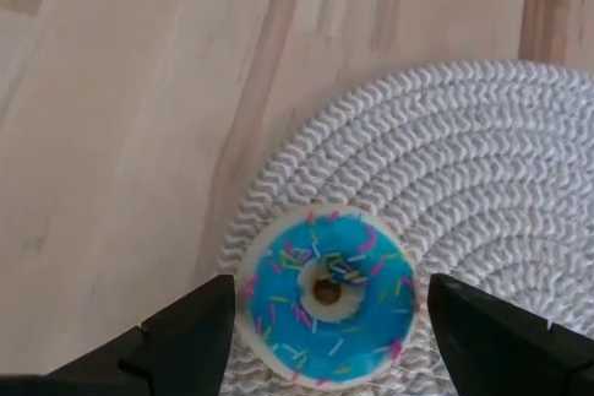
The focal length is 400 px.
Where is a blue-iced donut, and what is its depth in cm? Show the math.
Location: (323, 277)
Endpoints: (327, 206), (327, 388)
Size in the image = 388 − 206 = 182 px
Actual size ≈ 4.4 cm
Depth = focal length × actual size / size in the image = 400 × 4.4 / 182 = 9.7 cm
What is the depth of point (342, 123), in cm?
13.2
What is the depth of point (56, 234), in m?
0.123
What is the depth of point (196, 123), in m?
0.136
